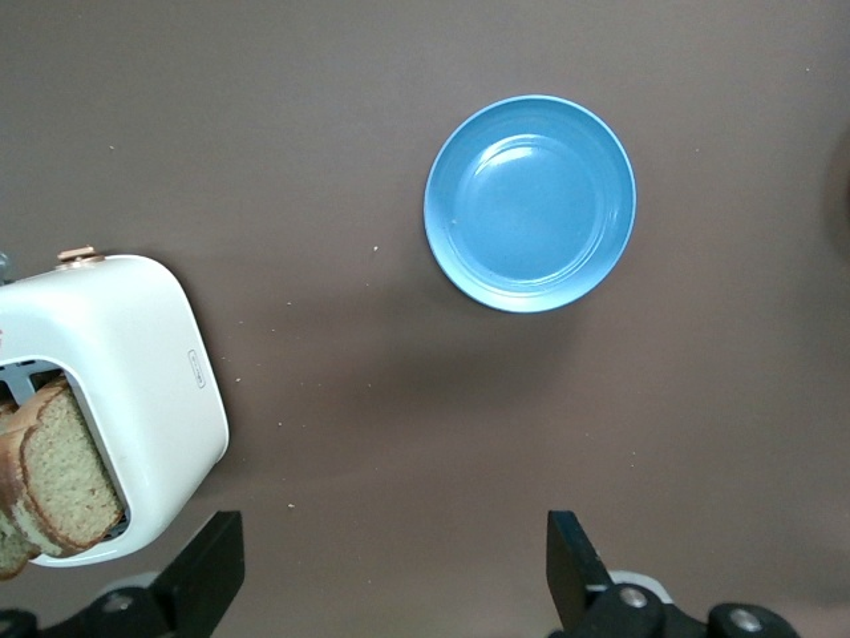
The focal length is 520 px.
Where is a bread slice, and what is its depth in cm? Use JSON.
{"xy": [57, 492], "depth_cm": 33.4}
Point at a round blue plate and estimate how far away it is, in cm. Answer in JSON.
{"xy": [529, 192], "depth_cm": 49.1}
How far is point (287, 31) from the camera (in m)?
0.452
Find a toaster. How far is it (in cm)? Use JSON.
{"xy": [108, 322], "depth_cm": 37.7}
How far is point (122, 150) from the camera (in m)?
0.472
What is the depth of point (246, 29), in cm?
45.0
